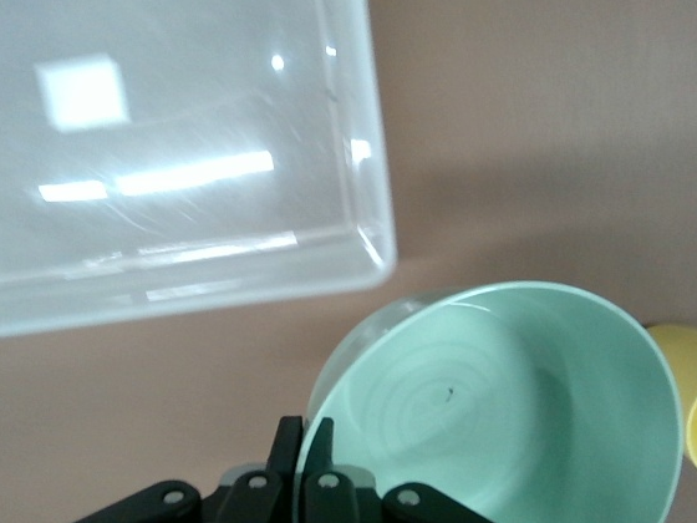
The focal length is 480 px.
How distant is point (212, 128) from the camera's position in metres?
0.29

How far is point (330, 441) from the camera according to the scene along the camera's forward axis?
14.2 cm

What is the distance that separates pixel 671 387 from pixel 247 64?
0.842 feet

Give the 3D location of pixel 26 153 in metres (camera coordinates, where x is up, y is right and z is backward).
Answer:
(0.065, -0.194, -0.286)

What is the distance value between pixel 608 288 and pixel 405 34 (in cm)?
19.7

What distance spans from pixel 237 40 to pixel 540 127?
0.603 ft

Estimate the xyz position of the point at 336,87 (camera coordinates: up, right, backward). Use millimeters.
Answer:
(101, -7, -284)

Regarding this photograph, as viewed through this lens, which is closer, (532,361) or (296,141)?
(532,361)

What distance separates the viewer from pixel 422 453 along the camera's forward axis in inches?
7.48

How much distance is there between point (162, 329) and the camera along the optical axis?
303mm

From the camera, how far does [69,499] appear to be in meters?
0.32

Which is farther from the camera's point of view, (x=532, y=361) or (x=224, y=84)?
(x=224, y=84)

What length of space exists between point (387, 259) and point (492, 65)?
5.71 inches

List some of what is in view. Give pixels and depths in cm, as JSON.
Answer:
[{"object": "box", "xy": [344, 126], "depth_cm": 28.7}]

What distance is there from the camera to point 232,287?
29.6 cm

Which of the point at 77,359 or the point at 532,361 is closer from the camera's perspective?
the point at 532,361

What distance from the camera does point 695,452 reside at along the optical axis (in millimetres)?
250

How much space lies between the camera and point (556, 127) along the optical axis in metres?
0.29
